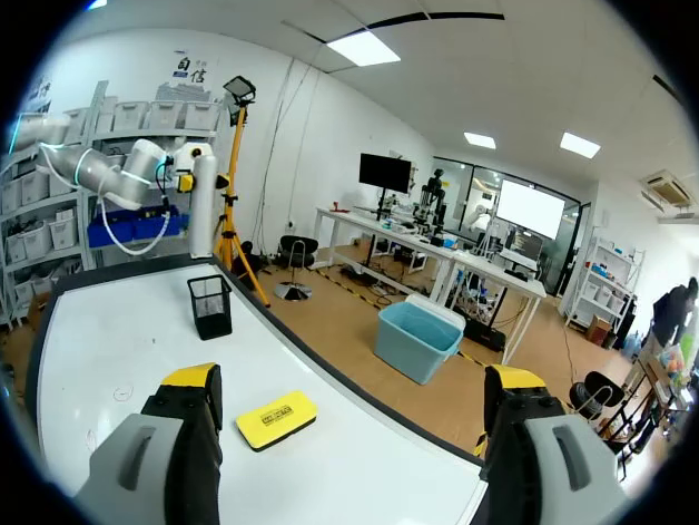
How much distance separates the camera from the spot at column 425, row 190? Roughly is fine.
Somewhere near 11 feet.
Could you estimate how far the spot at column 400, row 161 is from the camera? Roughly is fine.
It's 7 feet away.
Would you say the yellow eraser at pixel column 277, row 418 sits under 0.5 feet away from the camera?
no
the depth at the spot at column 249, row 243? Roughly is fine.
The spot at column 249, row 243 sits about 7 feet away.
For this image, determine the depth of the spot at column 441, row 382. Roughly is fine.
It's about 5 feet away.
